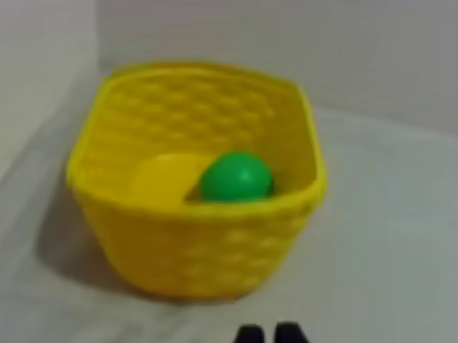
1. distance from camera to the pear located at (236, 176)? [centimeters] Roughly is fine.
about 44 cm
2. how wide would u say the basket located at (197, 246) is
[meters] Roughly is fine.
about 0.18 m
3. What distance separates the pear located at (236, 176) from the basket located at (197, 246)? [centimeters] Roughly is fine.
about 12 cm
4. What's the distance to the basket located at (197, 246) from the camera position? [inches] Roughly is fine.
about 13 in
